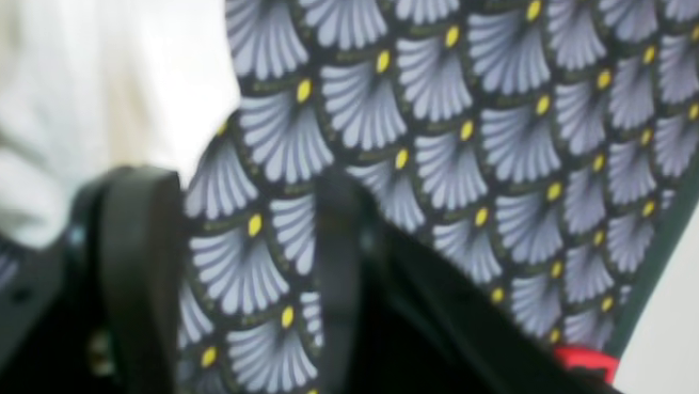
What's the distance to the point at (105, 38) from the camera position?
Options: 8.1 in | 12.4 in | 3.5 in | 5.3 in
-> 5.3 in
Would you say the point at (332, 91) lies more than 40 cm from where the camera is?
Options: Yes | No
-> No
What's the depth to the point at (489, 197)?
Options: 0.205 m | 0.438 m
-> 0.205 m
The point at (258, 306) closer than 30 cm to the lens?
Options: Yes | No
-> Yes
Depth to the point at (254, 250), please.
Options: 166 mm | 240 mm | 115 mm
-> 166 mm
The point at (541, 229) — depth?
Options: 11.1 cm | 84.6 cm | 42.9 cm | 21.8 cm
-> 21.8 cm
